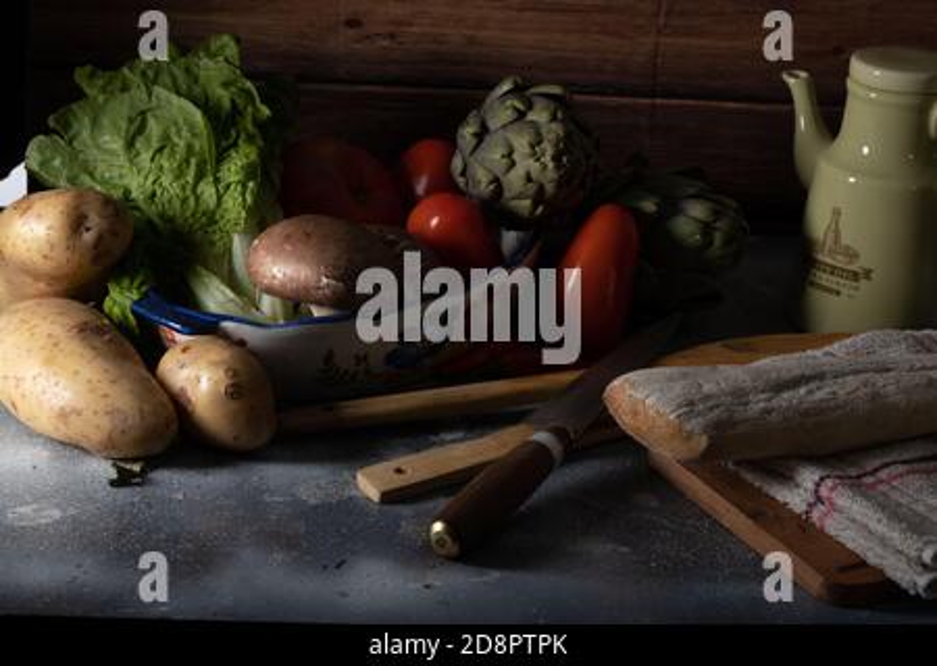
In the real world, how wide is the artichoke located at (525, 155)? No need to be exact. 0.1 m.
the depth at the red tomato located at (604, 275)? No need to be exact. 1.8 m.
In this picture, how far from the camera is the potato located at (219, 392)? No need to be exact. 1.6 m.
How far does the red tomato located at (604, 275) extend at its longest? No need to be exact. 0.1 m.
